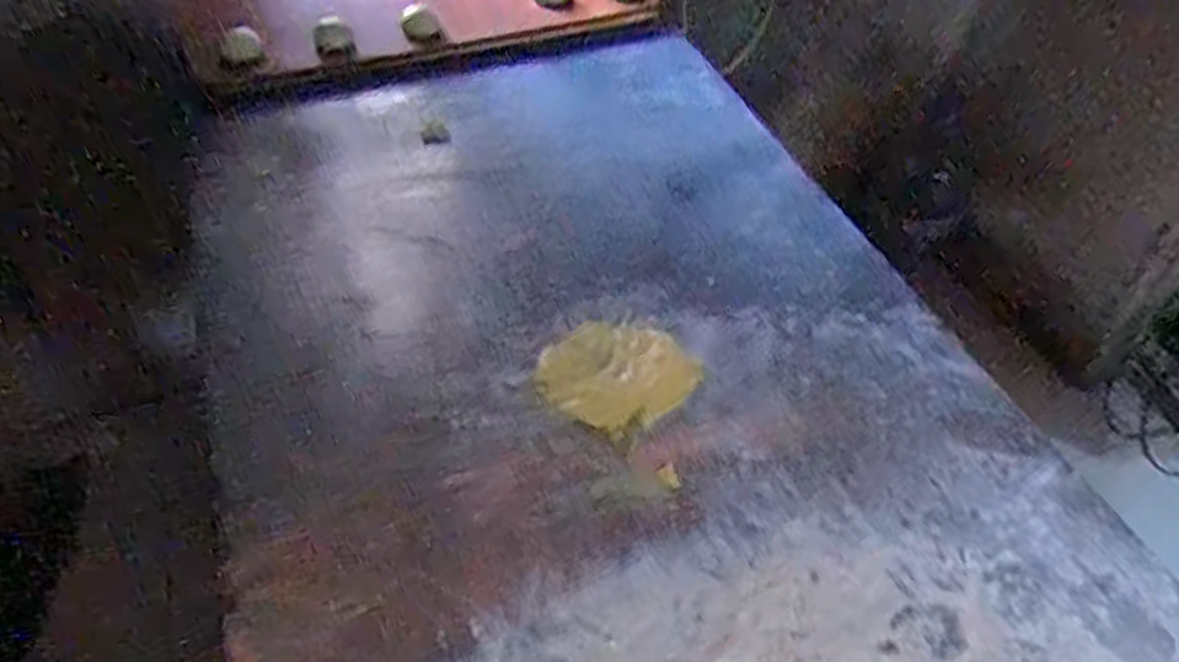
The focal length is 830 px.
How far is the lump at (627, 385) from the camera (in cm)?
69.9
